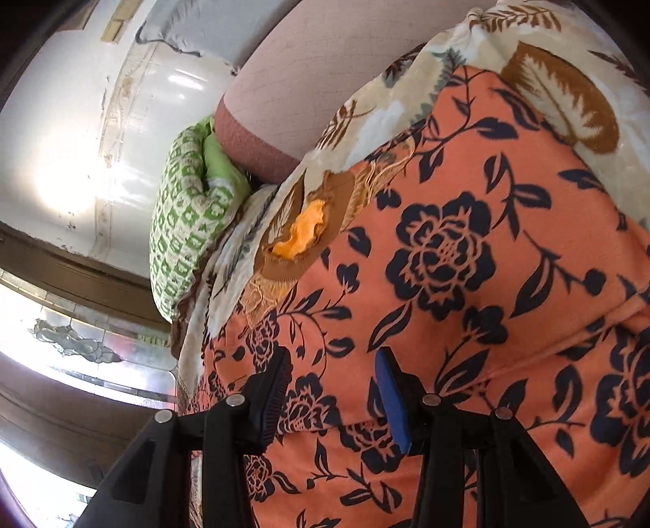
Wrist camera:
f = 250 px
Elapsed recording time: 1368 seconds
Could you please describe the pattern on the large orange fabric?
It has a dark pattern of flowers, leaves and vines.
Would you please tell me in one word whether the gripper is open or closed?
Open
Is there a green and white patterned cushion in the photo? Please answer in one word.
Yes
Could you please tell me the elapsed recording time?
The elapsed recording time is 1368 seconds.
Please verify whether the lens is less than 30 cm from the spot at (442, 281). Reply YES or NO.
YES
